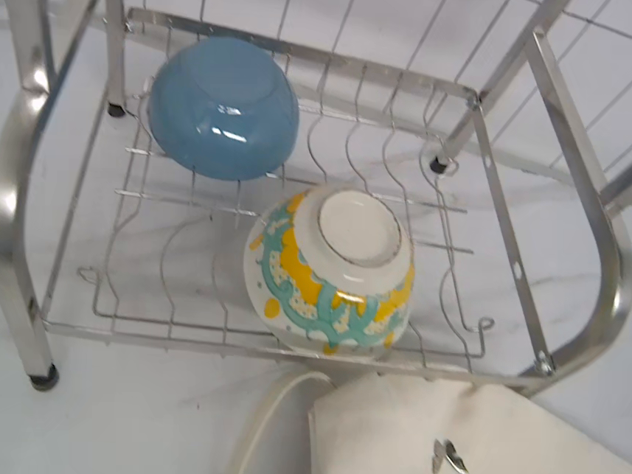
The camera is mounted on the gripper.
Operator: How far is the blue bowl seen at (x=223, y=106) away from the steel rack seen at (x=17, y=172), in metres? Answer in a sentence.
Robot: The direct distance between the blue bowl seen at (x=223, y=106) and the steel rack seen at (x=17, y=172) works out to 0.153 m.
Operator: Length of the straight line joining pixel (x=284, y=351) and pixel (x=335, y=158), in metres? Answer in a sentence.
Robot: The segment joining pixel (x=284, y=351) and pixel (x=335, y=158) has a length of 0.202 m.
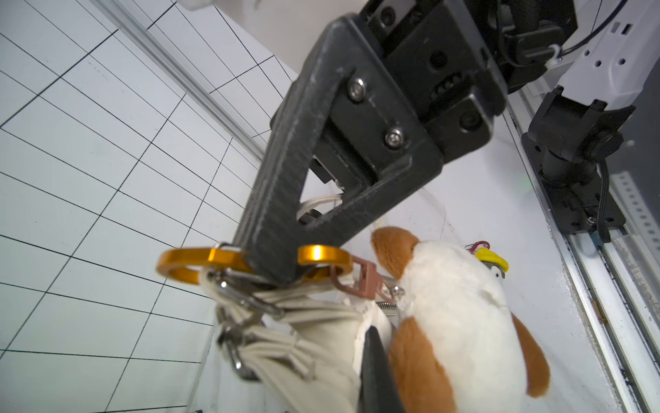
Operator: How far is pixel (x=141, y=207) away from the plush toy seen at (x=458, y=322), in metres? Answer in a sentence.
Robot: The direct distance between pixel (x=141, y=207) and the plush toy seen at (x=458, y=322) works out to 0.623 m.
Operator: Length of the straight line joining pixel (x=308, y=132) and pixel (x=168, y=186), in metres? Answer in a sentence.
Robot: The segment joining pixel (x=308, y=132) and pixel (x=168, y=186) has a length of 0.621 m.
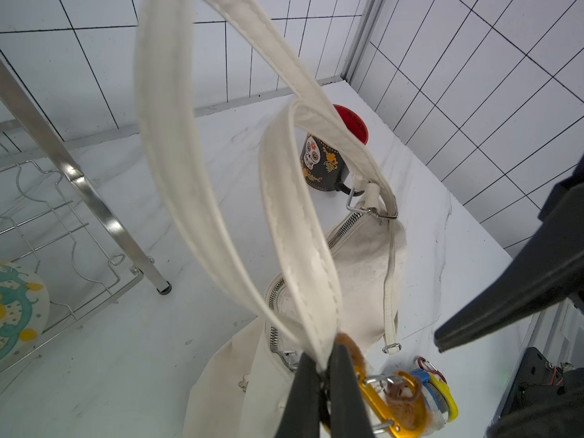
Operator: How far is pixel (x=534, y=115) away from pixel (x=135, y=285), in metres? Answer in a sentence.
Robot: The direct distance between pixel (x=534, y=115) and pixel (x=135, y=285) works out to 0.715 m.
Operator: Length of the straight line joining pixel (x=67, y=16) and pixel (x=479, y=47), in metres? Answer in a sentence.
Robot: The segment joining pixel (x=67, y=16) and pixel (x=479, y=47) has a length of 0.651 m.
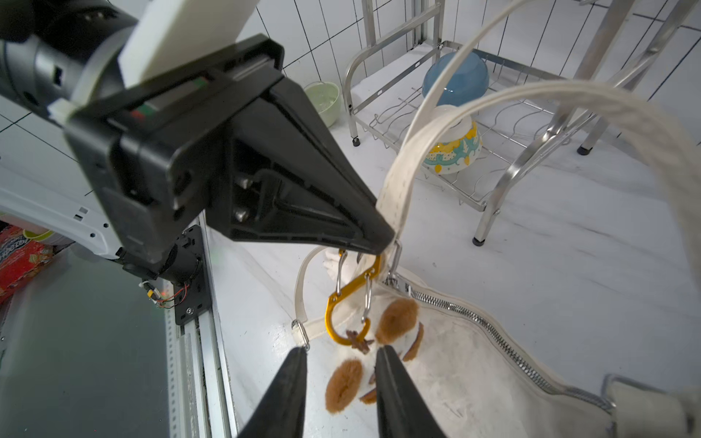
Operator: How far is pixel (x=400, y=19) away from pixel (x=122, y=290), in metres? Answer in a sentence.
Robot: The direct distance between pixel (x=400, y=19) and pixel (x=122, y=290) works out to 0.921 m.
Operator: Length of the straight line joining pixel (x=513, y=242) and pixel (x=532, y=341), in metres? Answer in a sentence.
Robot: The segment joining pixel (x=513, y=242) and pixel (x=532, y=341) has a length of 0.125 m.
